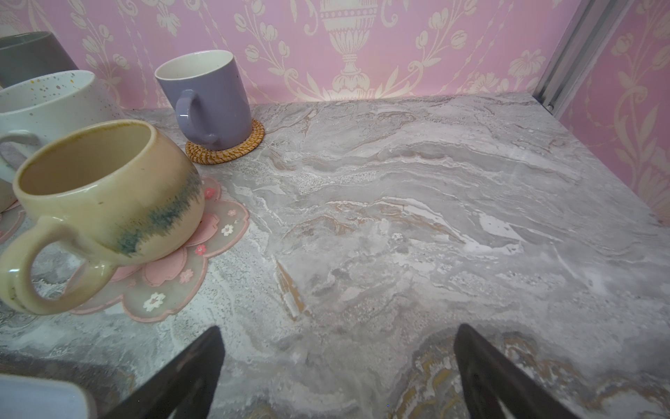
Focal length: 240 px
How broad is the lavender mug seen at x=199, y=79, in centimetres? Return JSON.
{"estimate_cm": 8.5}

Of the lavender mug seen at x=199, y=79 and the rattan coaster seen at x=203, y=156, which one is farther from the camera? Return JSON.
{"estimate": "rattan coaster"}

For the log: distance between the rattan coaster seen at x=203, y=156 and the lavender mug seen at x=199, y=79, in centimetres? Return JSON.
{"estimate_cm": 9.2}

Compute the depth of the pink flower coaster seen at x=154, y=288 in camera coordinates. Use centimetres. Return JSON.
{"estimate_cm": 19.2}

